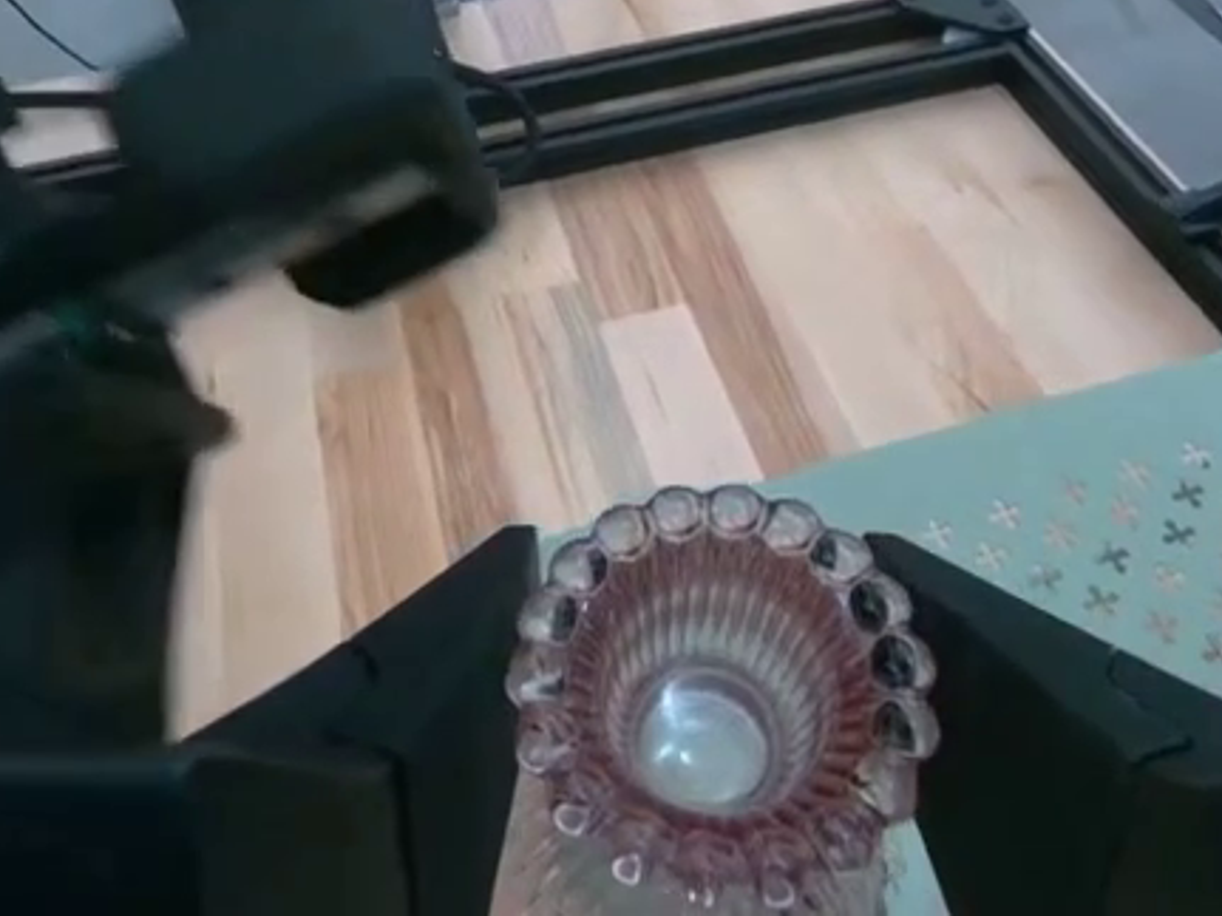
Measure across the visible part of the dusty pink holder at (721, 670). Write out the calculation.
Physical size ≈ 3.7 cm
Edge pixels: (514, 699), (922, 699)
Apparent size = 922 - 514 = 408 px
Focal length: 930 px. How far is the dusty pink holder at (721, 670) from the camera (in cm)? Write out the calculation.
Depth = focal length · physical size / apparent size = 930 · 3.7 / 408 = 8.4 cm
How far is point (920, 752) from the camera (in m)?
0.082
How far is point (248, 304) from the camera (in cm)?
44.8
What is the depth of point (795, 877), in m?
0.084
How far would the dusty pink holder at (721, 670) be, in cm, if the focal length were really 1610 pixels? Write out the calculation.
Depth = focal length · physical size / apparent size = 1610 · 3.7 / 408 = 14.6 cm
